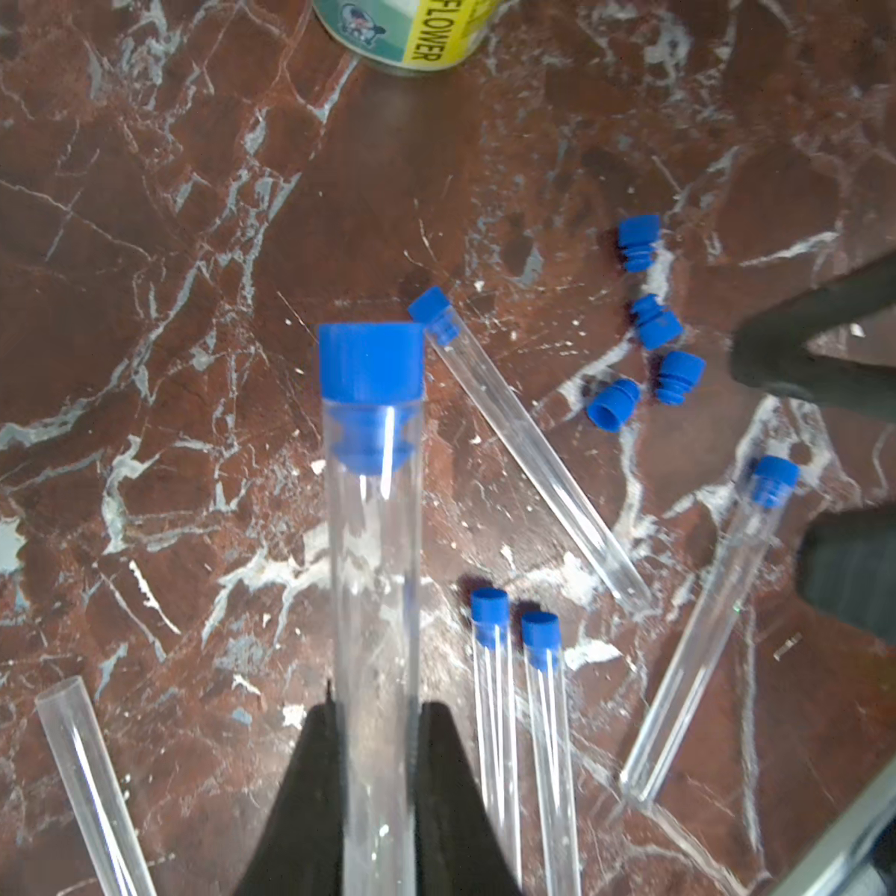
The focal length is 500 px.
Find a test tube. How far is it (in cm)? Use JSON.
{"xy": [760, 505], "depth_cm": 23.9}
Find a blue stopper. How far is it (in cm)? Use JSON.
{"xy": [611, 408], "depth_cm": 21.1}
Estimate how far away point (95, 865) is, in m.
0.191
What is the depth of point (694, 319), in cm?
23.4
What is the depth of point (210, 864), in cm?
19.9
